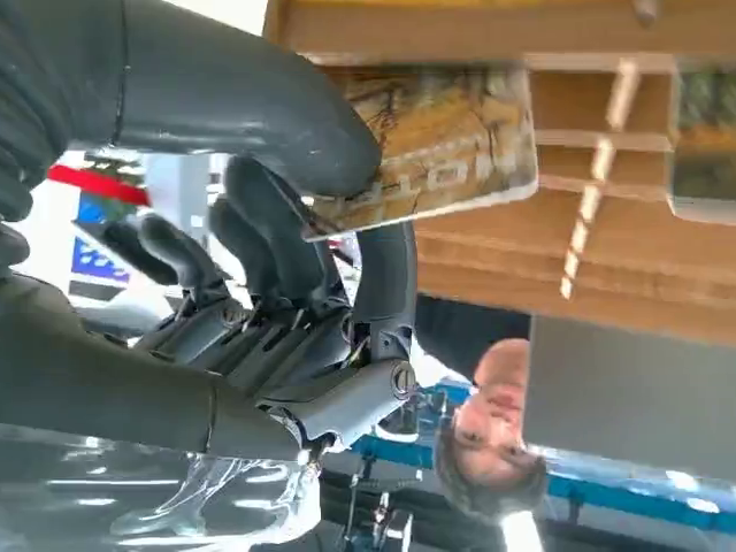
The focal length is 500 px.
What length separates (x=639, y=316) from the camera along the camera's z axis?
23.6cm

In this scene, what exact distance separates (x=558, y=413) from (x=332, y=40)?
27.4cm

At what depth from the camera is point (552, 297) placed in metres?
0.241

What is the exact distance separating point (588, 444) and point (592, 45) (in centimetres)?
27.1

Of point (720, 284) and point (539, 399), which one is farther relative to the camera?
point (539, 399)

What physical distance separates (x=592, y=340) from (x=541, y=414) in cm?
6.2

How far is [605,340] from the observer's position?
32.7cm

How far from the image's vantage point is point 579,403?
314mm

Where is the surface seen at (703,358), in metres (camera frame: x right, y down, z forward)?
(0.220, 0.054, 0.321)

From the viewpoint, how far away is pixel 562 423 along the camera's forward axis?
12.22 inches

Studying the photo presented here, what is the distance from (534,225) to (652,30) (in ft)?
0.333

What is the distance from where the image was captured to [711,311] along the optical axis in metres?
0.227

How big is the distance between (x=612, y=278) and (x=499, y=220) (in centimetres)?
6.0

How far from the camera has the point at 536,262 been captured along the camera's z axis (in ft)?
0.714

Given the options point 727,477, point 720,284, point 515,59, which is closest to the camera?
point 515,59

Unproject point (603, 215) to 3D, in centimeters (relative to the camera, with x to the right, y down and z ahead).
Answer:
(9.1, -2.3, 19.0)

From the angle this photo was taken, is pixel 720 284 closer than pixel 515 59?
No

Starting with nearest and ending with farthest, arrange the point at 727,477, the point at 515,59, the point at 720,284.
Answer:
the point at 515,59
the point at 720,284
the point at 727,477

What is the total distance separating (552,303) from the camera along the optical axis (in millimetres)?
242

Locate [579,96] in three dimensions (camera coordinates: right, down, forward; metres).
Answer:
(0.055, -0.047, 0.128)

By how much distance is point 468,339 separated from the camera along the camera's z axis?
3.103ft

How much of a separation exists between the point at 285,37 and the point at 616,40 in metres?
0.075
